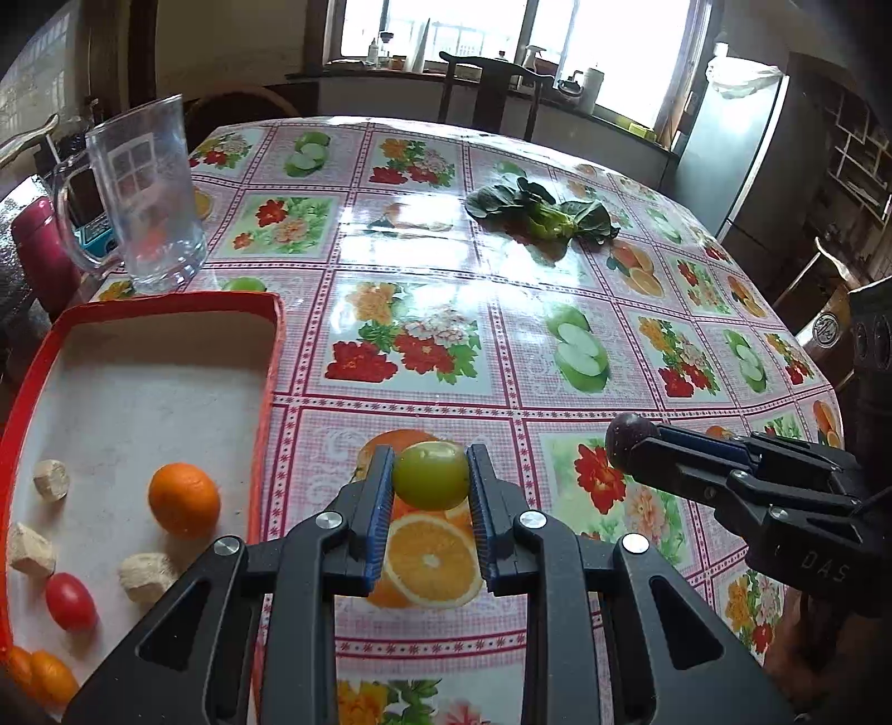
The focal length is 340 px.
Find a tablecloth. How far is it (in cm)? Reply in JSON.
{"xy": [425, 269], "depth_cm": 26.2}
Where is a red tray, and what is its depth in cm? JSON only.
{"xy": [168, 304], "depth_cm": 17.2}
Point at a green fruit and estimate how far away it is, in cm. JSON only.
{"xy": [429, 476], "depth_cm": 10.8}
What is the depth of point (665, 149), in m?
1.158
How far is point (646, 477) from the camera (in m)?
0.112
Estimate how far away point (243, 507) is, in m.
0.134
